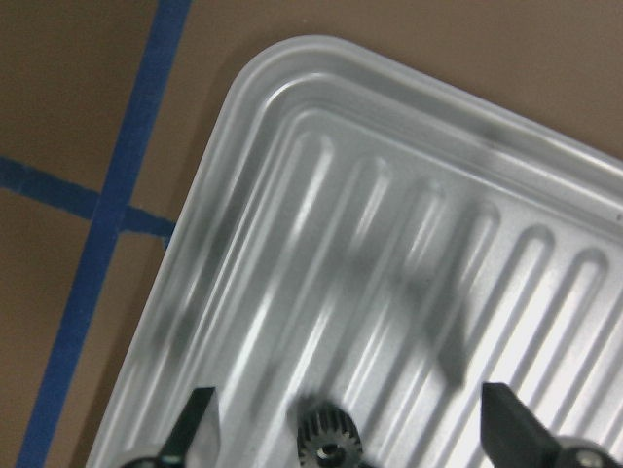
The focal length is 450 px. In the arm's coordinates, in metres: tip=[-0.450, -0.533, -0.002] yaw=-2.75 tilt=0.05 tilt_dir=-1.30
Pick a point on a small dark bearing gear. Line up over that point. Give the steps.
Small dark bearing gear: at (325, 445)
Where the gripper would land: (346, 397)
Error right in the picture ≈ -0.008 m
Error up in the picture ≈ -0.011 m
Picture right, in the arm's axes = (cos(yaw), sin(yaw)) = (cos(-2.75), sin(-2.75)) = (-0.924, -0.382)
Picture up, in the arm's axes = (-sin(yaw), cos(yaw)) = (0.382, -0.924)
Move = error right × picture right + error up × picture up = -0.008 × (-0.924, -0.382) + (-0.011) × (0.382, -0.924) = (0.003, 0.013) m
Goal = tip + move = (-0.450, -0.533) + (0.003, 0.013) = (-0.447, -0.520) m
Length of the move = √(0.003² + 0.013²) = 0.013 m
Already lined up (within 0.02 m)? 0.013 < 0.02, so yes
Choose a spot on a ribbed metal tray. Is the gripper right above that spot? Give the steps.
Ribbed metal tray: at (389, 224)
Where the gripper would land: (346, 397)
Error right in the picture ≈ 0.015 m
Error up in the picture ≈ 0.061 m
Picture right, in the arm's axes = (cos(yaw), sin(yaw)) = (cos(-2.75), sin(-2.75)) = (-0.924, -0.382)
Picture up, in the arm's axes = (-sin(yaw), cos(yaw)) = (0.382, -0.924)
Move = error right × picture right + error up × picture up = 0.015 × (-0.924, -0.382) + 0.061 × (0.382, -0.924) = (0.009, -0.062) m
Goal = tip + move = (-0.450, -0.533) + (0.009, -0.062) = (-0.441, -0.595) m
Length of the move = √(0.009² + (-0.062)²) = 0.063 m
Lined up (within 0.02 m)? 0.063 ≥ 0.02, so no
